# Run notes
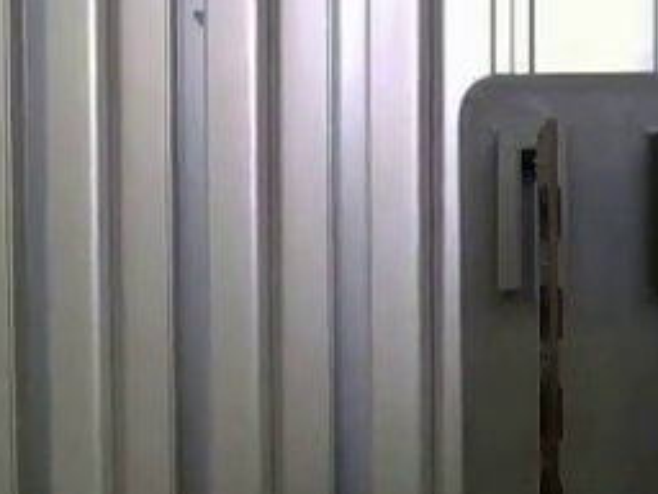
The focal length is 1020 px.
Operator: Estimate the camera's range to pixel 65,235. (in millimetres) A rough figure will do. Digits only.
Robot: 260
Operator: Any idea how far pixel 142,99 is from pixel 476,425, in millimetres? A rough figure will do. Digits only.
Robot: 113
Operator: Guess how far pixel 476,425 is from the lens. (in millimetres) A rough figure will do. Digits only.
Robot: 238
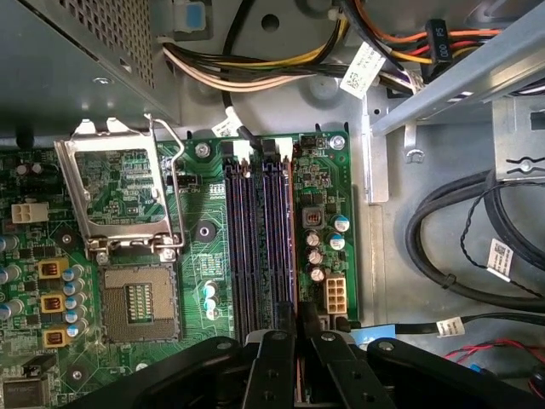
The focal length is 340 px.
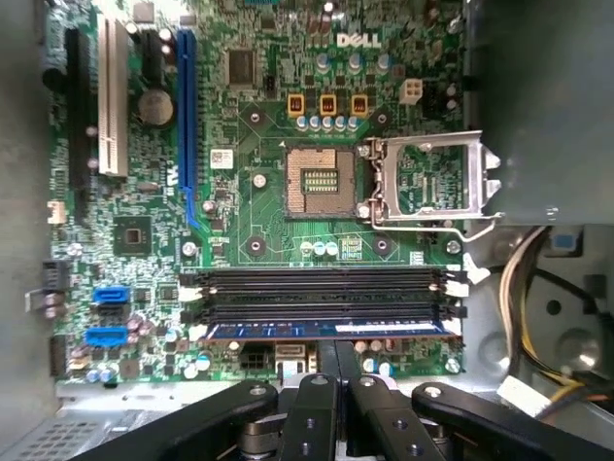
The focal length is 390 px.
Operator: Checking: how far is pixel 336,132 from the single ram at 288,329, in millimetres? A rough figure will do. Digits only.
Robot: 117
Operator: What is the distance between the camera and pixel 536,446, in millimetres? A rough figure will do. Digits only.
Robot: 81
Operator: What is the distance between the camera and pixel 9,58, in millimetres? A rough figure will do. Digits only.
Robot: 198
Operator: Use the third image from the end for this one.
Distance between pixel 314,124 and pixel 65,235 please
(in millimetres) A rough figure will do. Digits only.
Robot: 67
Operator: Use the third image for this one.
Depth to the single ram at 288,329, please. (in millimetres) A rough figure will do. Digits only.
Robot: 212
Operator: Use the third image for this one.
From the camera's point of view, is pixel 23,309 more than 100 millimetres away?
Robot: Yes.
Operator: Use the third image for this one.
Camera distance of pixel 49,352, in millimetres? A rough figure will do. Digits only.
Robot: 221
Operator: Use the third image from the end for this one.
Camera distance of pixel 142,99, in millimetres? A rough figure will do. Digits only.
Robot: 256
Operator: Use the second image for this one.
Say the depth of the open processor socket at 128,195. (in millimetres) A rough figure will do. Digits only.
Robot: 181
